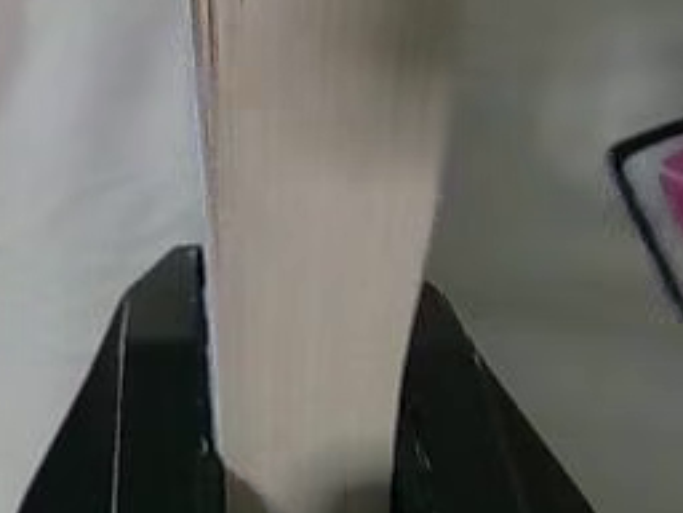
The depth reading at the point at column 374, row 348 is 7.1 cm.
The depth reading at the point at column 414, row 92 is 6.5 cm.
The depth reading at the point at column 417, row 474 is 7.5 cm.
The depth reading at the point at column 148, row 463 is 7.3 cm.
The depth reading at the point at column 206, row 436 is 7.5 cm.
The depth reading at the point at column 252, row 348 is 7.0 cm.
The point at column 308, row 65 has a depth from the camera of 6.4 cm.
